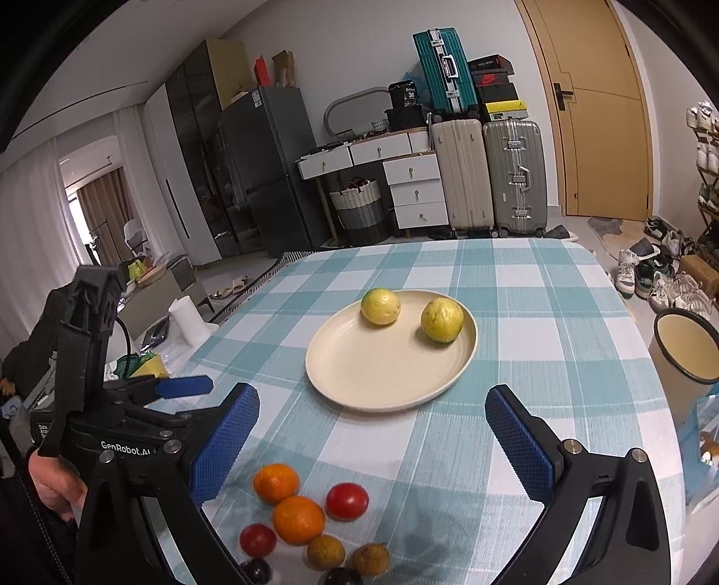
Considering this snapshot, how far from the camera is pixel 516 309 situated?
34.0cm

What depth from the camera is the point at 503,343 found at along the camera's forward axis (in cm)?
29.8

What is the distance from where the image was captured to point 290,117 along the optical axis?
176.5cm

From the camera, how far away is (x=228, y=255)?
280.1cm

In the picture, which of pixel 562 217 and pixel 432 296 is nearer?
pixel 432 296

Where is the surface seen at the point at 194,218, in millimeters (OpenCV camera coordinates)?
(-2084, -1082, 2601)

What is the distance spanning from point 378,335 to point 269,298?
30.9 cm

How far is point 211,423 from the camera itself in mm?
75

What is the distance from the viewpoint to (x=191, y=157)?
213.9 cm

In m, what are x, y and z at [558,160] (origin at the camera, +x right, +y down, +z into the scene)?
(1.493, -1.214, 1.596)

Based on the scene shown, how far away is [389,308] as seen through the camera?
355 mm

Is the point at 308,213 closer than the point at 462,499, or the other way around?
the point at 462,499

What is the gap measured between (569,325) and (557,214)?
87.30 inches

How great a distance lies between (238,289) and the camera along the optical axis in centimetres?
193.9

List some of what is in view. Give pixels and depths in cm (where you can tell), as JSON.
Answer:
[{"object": "plate", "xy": [467, 355], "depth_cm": 28.0}, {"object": "curtained window", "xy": [96, 216]}]

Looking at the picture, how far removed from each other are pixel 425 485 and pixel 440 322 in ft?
0.57

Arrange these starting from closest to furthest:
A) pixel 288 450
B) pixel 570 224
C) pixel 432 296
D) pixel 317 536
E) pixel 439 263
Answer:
pixel 317 536 → pixel 288 450 → pixel 432 296 → pixel 439 263 → pixel 570 224

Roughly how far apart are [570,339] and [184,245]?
150.80 inches
